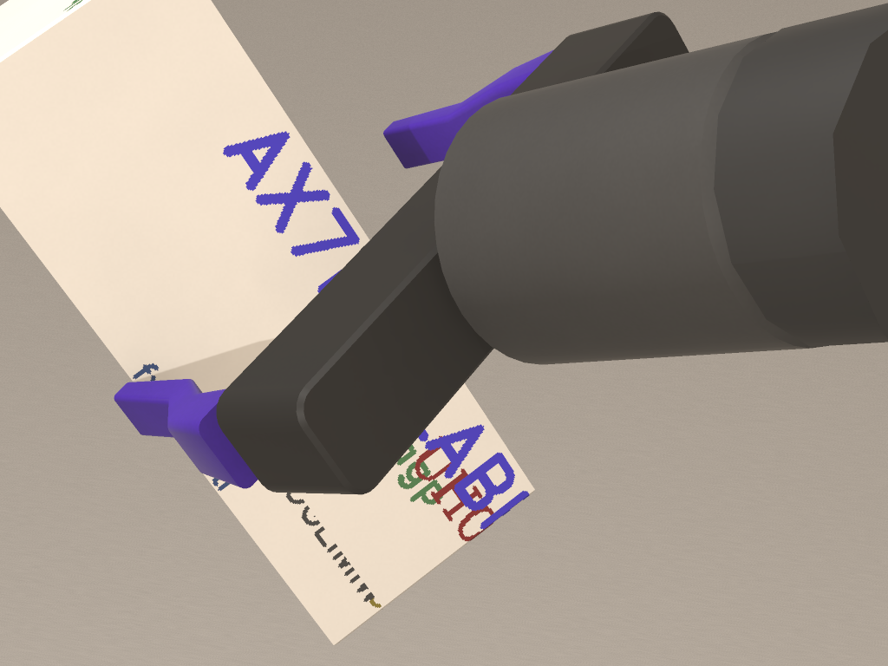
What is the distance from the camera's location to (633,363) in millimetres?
1907

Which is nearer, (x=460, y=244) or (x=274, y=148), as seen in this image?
(x=460, y=244)

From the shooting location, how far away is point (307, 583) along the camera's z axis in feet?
1.39

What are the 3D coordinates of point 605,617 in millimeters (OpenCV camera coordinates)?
(155, 271, 1601)

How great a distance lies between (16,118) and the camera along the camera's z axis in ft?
1.23

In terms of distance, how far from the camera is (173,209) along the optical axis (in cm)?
39.0

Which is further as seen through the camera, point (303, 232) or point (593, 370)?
point (593, 370)

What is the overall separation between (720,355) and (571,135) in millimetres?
1632

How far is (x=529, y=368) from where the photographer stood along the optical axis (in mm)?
1904

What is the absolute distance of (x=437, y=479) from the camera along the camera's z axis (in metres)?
0.43

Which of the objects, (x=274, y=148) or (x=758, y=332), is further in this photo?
(x=274, y=148)

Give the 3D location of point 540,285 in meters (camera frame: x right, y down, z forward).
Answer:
(0.018, -0.009, 0.319)

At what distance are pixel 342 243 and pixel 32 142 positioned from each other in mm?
77

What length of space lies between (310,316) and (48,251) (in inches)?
2.91

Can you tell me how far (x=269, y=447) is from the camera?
330mm

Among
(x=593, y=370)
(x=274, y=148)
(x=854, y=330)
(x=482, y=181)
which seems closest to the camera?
(x=854, y=330)

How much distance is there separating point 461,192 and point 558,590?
1332mm

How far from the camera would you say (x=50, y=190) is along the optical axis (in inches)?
14.95

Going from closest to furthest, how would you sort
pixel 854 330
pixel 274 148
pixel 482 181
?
pixel 854 330, pixel 482 181, pixel 274 148

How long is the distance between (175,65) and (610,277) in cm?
13.0

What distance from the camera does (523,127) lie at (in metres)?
0.32

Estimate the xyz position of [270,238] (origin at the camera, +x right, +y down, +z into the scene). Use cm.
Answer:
(-4.1, -2.2, 40.0)

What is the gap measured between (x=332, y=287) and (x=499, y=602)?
1.30m
